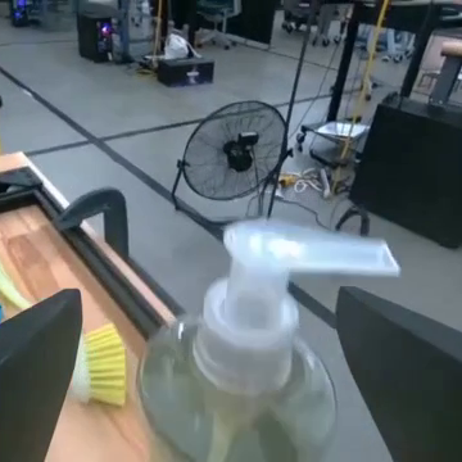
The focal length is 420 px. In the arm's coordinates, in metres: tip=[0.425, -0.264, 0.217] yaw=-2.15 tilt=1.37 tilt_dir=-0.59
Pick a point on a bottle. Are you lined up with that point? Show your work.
Bottle: at (236, 393)
Going straight down, the gripper lands at: (209, 327)
Offset right in the picture ~ 0.008 m
Offset up in the picture ~ -0.007 m
Picture right, in the arm's axes = (cos(yaw), sin(yaw)) = (cos(-2.15), sin(-2.15)) = (-0.547, -0.837)
Picture up, in the arm's axes = (-sin(yaw), cos(yaw)) = (0.837, -0.547)
Move = offset right * picture right + offset up * picture up = 0.008 * (-0.547, -0.837) + (-0.007) * (0.837, -0.547) = (-0.010, -0.003) m
Target = tip + move = (0.425, -0.264) + (-0.010, -0.003) = (0.415, -0.267) m
Distance to move = sqrt((-0.010)**2 + (-0.003)**2) = 0.010 m
Lined up (within 0.02 m)? 0.010 < 0.02, so yes
